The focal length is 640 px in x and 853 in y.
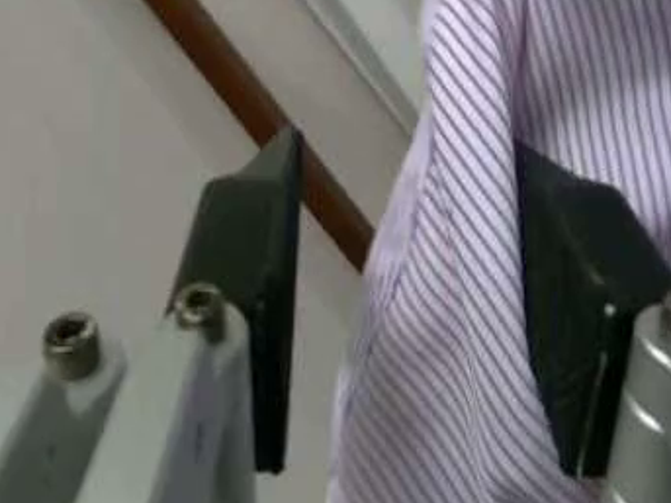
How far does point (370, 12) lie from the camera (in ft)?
3.799

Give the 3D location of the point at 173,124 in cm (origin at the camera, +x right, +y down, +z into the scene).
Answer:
(-22.2, -13.0, 85.5)

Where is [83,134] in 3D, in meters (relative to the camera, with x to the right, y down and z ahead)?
(-0.302, -0.105, 0.747)

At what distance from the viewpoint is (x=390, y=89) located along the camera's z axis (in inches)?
47.86

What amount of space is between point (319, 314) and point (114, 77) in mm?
367

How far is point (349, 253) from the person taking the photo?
0.863 m

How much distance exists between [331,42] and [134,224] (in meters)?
0.606

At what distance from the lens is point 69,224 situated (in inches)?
27.34

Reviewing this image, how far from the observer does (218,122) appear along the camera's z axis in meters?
0.919

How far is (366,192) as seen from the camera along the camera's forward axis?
114.8 cm

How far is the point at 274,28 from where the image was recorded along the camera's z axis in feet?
3.705

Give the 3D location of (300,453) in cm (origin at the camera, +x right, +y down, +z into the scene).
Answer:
(-4.4, 18.5, 79.7)

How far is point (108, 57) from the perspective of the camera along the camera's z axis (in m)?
0.820

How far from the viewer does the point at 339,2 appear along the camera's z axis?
1.180 meters
